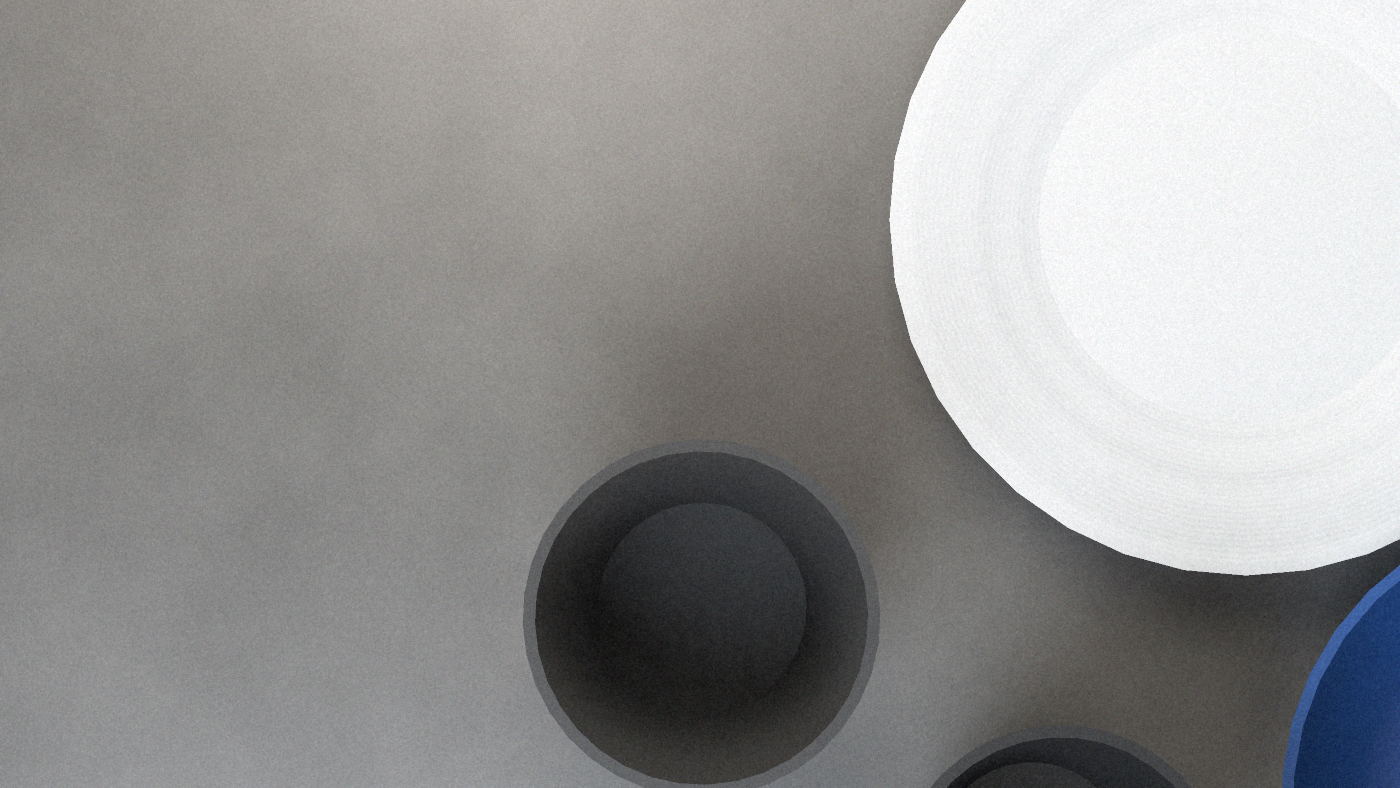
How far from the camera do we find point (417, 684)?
41.52 inches

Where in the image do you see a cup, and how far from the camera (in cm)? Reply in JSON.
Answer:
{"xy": [701, 616], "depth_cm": 105.1}

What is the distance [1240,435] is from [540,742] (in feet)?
0.661

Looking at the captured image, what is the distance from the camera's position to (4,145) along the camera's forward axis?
1.058 metres

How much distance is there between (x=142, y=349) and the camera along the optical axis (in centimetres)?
105.7

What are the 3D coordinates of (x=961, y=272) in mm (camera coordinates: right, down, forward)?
(68, -32, 1043)

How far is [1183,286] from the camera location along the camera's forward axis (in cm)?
105.2

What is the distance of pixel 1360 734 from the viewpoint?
1040mm

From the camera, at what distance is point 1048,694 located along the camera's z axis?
1054mm

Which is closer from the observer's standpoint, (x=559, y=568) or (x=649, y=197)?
(x=559, y=568)

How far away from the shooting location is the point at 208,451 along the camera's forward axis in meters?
1.056

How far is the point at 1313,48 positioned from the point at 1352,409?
0.096 metres

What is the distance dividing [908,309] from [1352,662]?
5.75 inches

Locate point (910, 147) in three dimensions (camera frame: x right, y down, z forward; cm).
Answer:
(5.5, -6.4, 103.8)

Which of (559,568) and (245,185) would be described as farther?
(245,185)

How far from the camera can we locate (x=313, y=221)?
1.057 metres

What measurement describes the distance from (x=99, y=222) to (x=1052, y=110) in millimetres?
254
